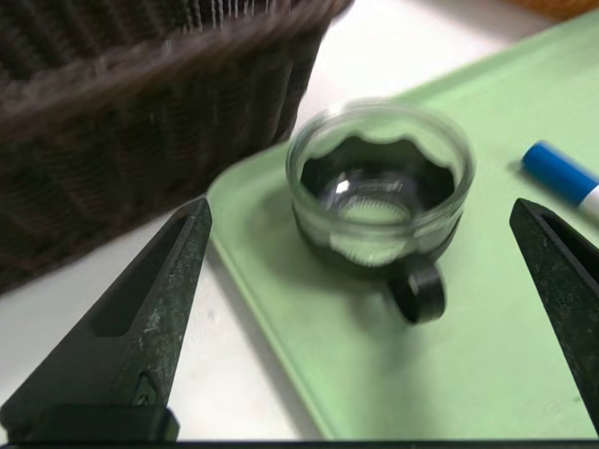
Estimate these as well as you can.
Out of the point at [266, 193] and the point at [560, 261], closest to the camera is the point at [560, 261].
The point at [5, 354] sits 7.3 inches from the camera.
The point at [220, 279] lies at roughly 7.8 inches from the camera.
The photo places the point at [89, 343] at a depth of 2.9 inches.
The depth of the point at [270, 288] is 7.4 inches.
Along the camera's viewing axis, the point at [338, 331] is 6.8 inches out.
